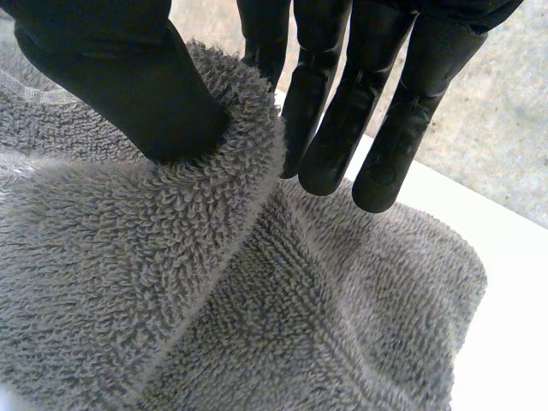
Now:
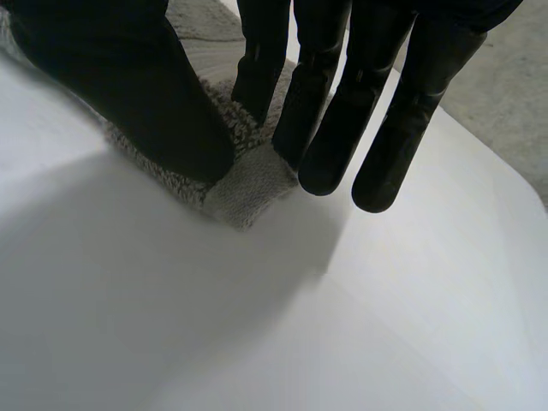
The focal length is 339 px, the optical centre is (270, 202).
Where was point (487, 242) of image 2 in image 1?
out of view
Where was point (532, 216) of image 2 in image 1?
out of view
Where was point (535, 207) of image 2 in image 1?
out of view
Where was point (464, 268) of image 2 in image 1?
out of view
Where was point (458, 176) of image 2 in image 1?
out of view
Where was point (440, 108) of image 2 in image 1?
[525, 219]
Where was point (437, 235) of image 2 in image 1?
out of view
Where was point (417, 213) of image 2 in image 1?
out of view
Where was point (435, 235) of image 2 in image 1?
out of view
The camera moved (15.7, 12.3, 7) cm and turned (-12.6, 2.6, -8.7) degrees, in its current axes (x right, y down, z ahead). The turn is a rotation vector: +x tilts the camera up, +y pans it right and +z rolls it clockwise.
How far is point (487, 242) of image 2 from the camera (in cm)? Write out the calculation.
Match in image 1: out of view, so can't triangulate
Depth by eye: about 36.9 cm
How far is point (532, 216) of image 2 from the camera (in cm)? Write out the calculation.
Match in image 1: out of view, so can't triangulate
Depth by eye: about 48.1 cm
